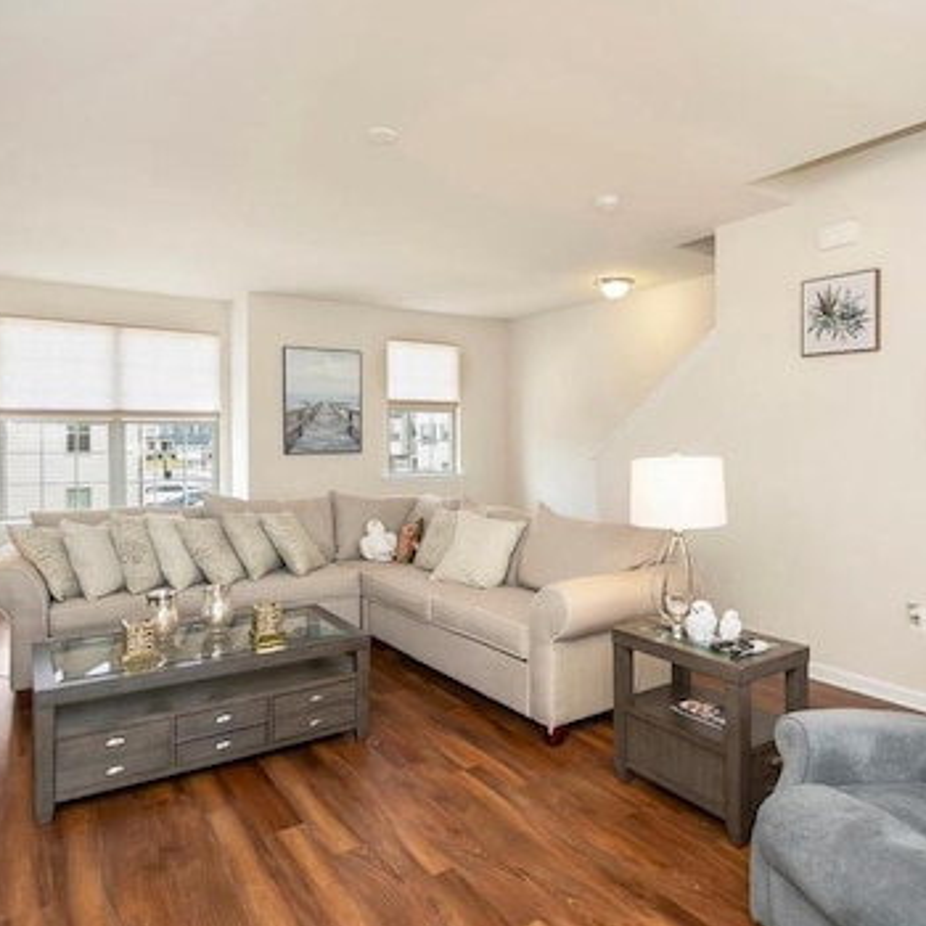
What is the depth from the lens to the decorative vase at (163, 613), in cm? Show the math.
Edges: (159, 587), (167, 639)
True size across the line of sight ~ 22.6 cm
Apparent size = sqrt((167 - 159)**2 + (639 - 587)**2) = 53 px
Focal length ~ 730 px
Distance = focal length * true size / apparent size = 730 * 22.6 / 53 = 311.3 cm
